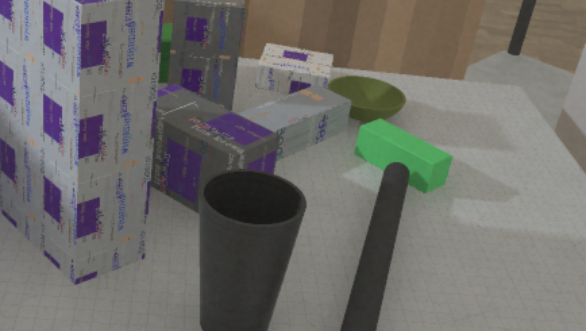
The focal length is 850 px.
<question>The box located at (65, 97) is how far from the camera?</question>
<answer>56.6 centimetres</answer>
<question>Quick one: the bowl located at (369, 97) or the cup located at (245, 251), which is farther out from the camera?</question>
<answer>the bowl</answer>
<question>Estimate depth: the spot at (14, 81).</question>
<answer>61.4 centimetres</answer>
